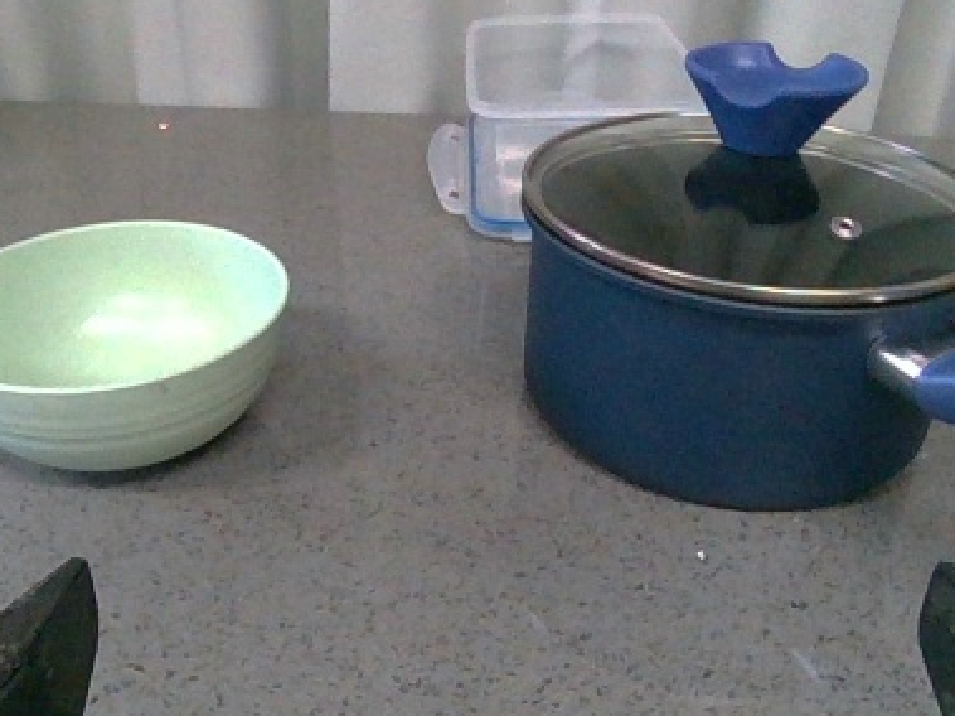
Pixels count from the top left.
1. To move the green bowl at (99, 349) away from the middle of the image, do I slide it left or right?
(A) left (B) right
A
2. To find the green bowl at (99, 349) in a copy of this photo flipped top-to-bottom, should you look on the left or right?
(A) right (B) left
B
